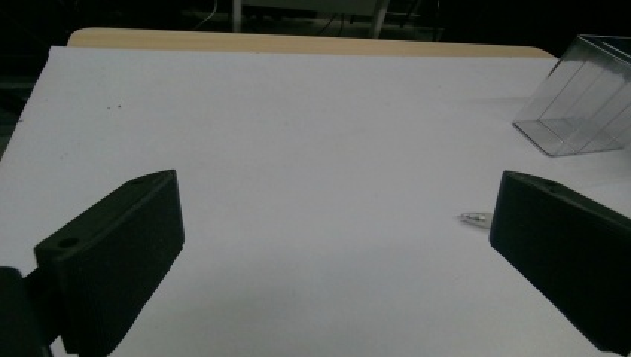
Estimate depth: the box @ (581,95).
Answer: Approx. 29.9 centimeters
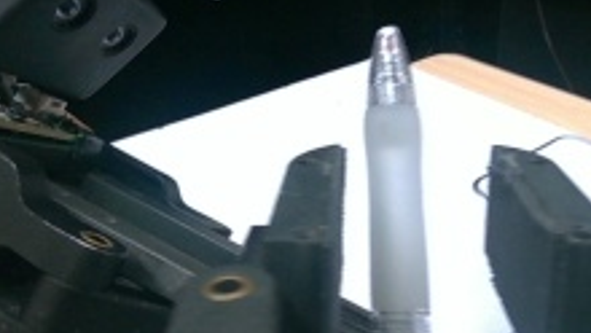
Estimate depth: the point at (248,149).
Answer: Approx. 46.3 centimeters
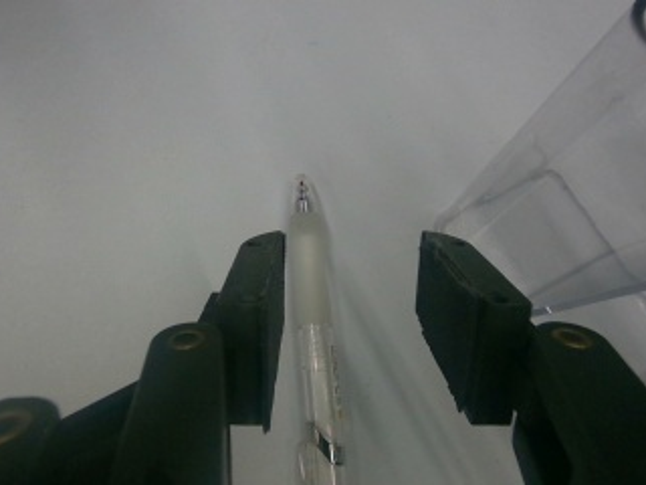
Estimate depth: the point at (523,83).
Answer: Approx. 18.5 centimeters
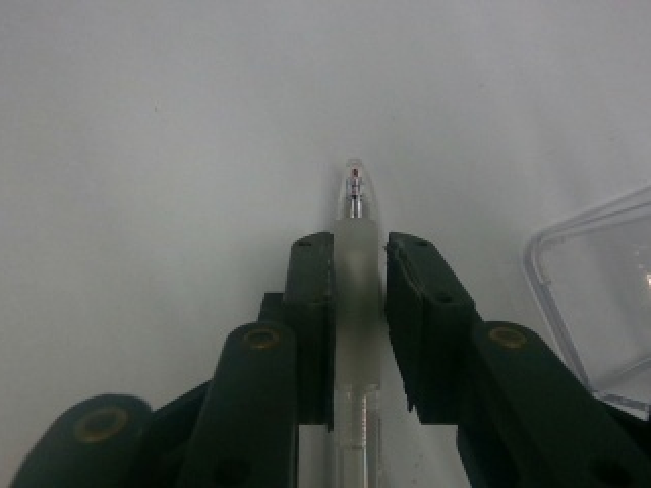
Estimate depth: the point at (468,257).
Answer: Approx. 11.7 centimeters
